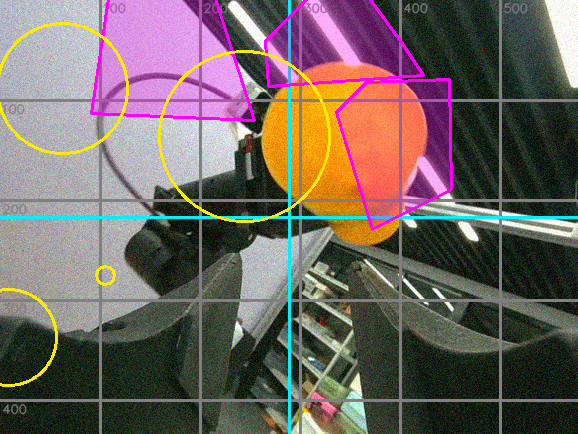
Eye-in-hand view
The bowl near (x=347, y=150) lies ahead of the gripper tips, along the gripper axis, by 4.4 cm.
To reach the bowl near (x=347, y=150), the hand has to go right.
